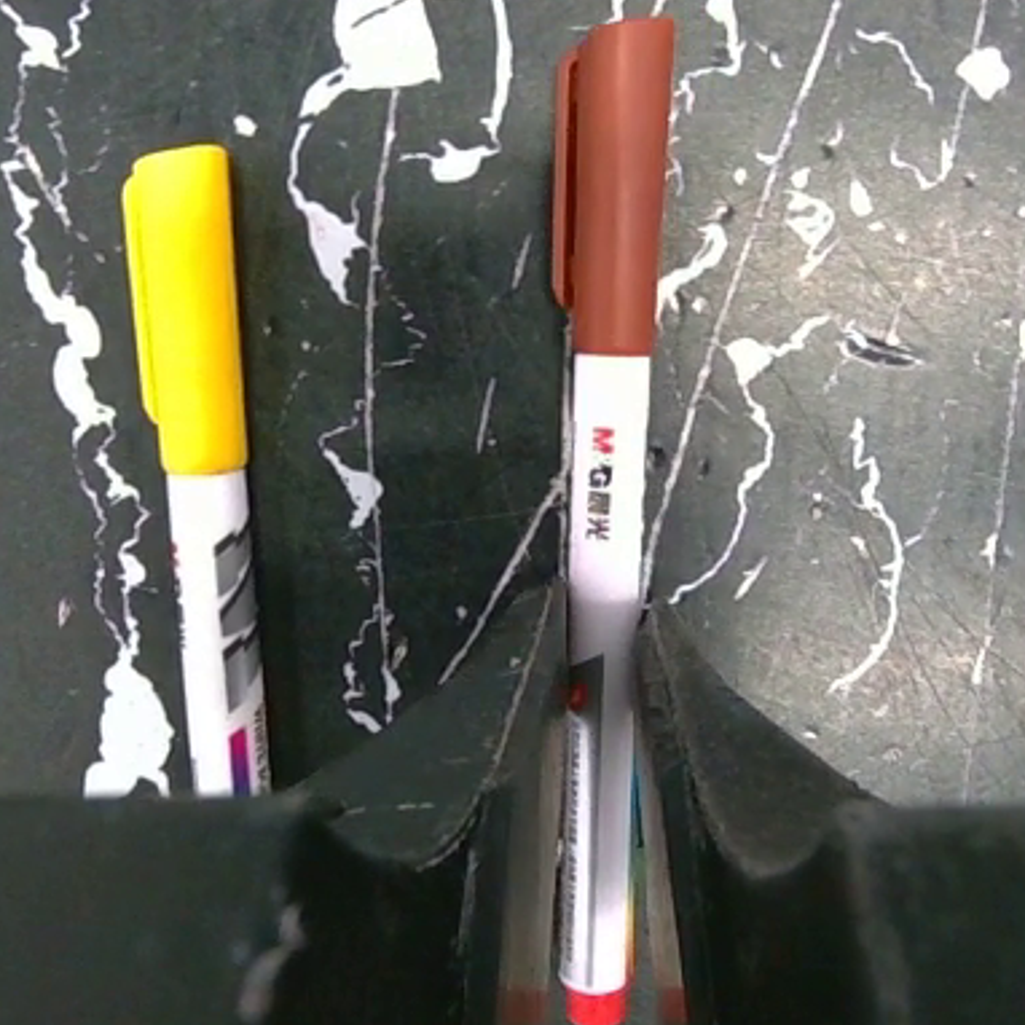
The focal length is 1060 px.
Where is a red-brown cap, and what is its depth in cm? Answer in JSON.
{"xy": [615, 79], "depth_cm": 11.3}
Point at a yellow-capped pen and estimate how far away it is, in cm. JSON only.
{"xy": [181, 186], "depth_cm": 13.0}
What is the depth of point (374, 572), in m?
0.151
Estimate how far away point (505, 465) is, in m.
0.149
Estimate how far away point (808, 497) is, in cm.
15.0
